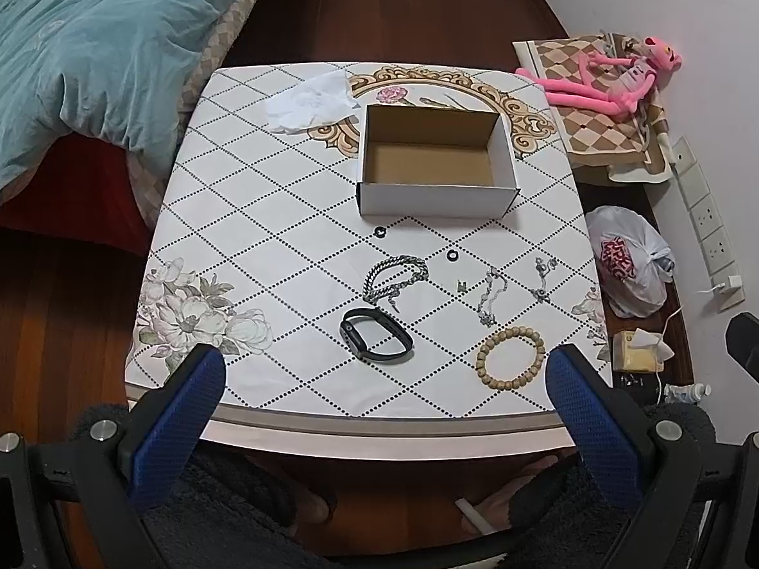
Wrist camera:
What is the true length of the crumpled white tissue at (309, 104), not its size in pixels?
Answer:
about 128 mm
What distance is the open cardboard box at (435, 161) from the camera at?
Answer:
about 508 mm
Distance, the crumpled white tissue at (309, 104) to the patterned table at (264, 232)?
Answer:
about 208 mm
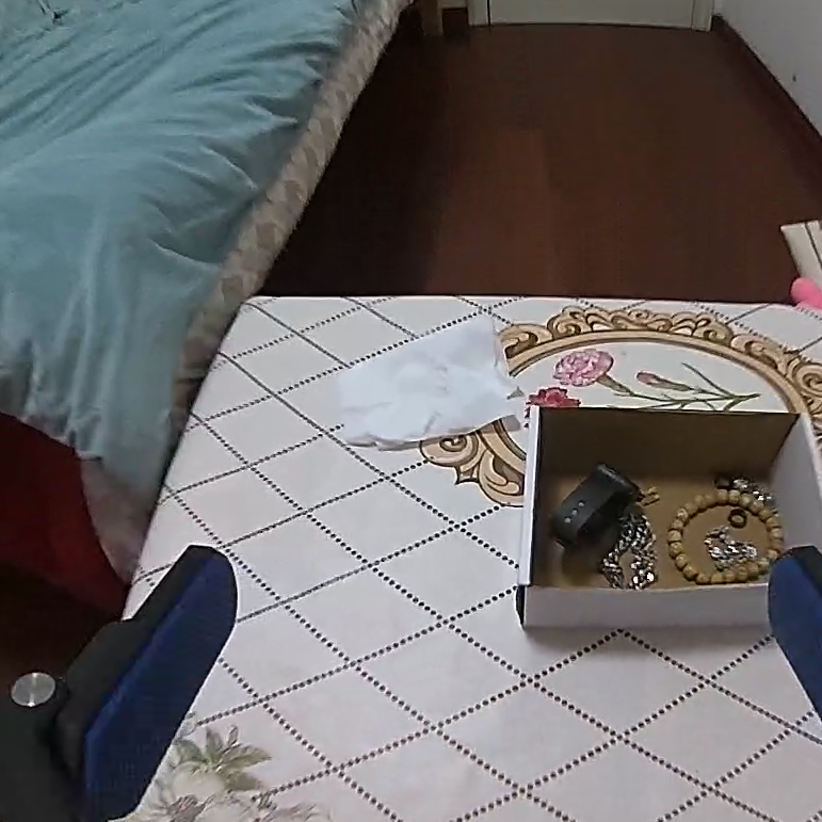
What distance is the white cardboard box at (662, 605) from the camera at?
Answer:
about 328 mm
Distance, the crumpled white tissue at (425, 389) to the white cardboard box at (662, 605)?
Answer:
about 238 mm
